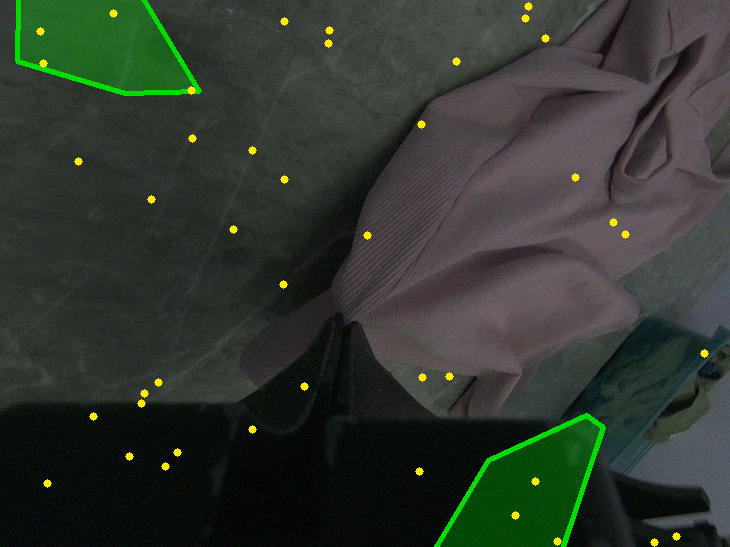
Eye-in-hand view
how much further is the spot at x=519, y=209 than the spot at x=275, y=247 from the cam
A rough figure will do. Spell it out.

Fifty-nine millimetres

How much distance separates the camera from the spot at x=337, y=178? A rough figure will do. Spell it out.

One hundred eighty-nine millimetres

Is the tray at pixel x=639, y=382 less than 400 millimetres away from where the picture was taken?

No

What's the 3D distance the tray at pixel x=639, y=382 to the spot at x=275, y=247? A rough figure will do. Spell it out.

Five hundred eighty-five millimetres

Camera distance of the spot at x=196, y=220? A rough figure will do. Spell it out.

One hundred sixty-three millimetres

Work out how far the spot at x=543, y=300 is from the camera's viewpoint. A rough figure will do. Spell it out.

Three hundred seventeen millimetres

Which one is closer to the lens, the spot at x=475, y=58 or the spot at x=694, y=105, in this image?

The spot at x=475, y=58

